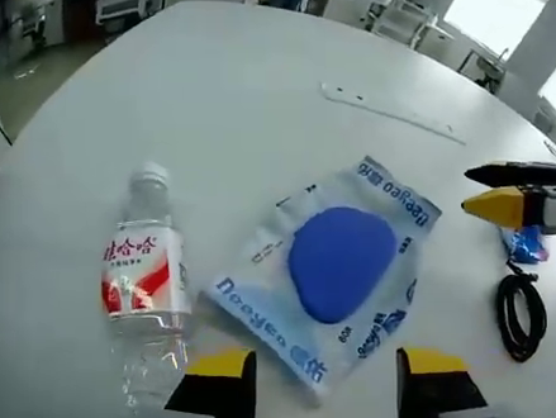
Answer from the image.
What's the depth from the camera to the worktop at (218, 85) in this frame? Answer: Looks like 334 millimeters.
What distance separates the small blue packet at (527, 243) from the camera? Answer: That's 263 millimeters.
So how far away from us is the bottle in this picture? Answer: Roughly 118 millimeters from the viewpoint.
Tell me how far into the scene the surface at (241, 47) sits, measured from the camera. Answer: Maybe 432 millimeters.
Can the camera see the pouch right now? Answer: yes
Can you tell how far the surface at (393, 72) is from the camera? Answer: The depth is 522 millimeters.
